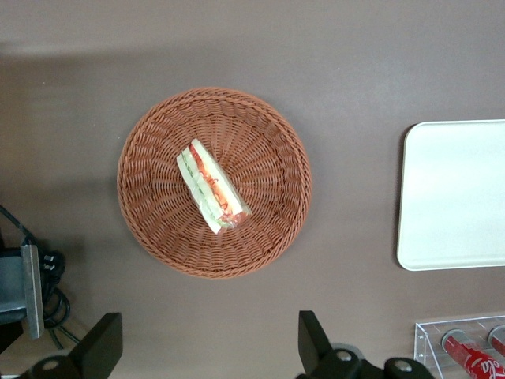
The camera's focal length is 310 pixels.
[request] I need the width of the round reddish-brown wicker basket. Report lengths in millimetres. Just the number.
[reply] 292
[request] What's the straight distance from the sandwich located at (212, 186) over to the cream rectangular tray located at (453, 198) (millimetres)? Just the number.
[reply] 426
